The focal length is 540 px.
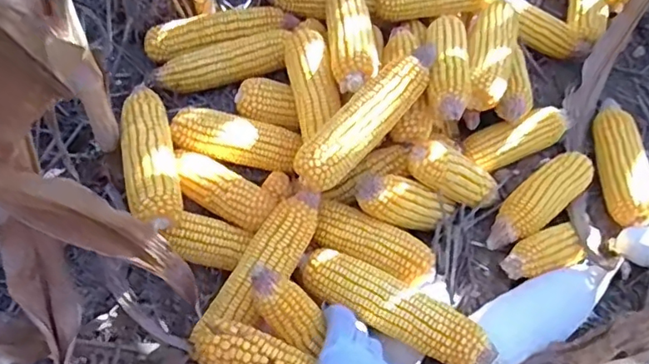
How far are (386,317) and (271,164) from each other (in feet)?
0.753

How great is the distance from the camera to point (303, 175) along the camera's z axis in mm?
565

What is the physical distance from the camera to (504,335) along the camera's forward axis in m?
0.558

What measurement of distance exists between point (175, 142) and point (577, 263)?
1.619 ft

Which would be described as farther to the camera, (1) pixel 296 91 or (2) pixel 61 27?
(1) pixel 296 91

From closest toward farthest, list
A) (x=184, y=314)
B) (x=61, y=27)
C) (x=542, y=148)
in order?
(x=61, y=27) < (x=184, y=314) < (x=542, y=148)

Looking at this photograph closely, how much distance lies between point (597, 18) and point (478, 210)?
37.8cm

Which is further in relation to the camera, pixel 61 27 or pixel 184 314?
pixel 184 314

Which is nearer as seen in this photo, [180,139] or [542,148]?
[180,139]

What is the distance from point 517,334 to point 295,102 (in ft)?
1.174

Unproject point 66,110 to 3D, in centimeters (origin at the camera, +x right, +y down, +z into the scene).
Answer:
(-32.5, -9.1, 68.3)

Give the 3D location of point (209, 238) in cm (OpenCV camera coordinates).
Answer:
(-12.5, 6.2, 58.8)

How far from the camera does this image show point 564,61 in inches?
31.21

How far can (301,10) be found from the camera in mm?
745

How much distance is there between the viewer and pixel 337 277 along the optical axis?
560mm

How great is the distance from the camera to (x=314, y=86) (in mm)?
628

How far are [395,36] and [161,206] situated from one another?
358mm

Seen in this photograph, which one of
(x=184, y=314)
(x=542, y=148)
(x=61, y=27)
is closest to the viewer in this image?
(x=61, y=27)

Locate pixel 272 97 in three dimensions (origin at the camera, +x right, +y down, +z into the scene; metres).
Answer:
(-0.064, -0.103, 0.662)

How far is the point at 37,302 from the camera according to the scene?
43.2cm

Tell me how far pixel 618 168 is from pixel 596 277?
0.519 ft

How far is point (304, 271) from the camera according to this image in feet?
1.894

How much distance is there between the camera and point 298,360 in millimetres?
506
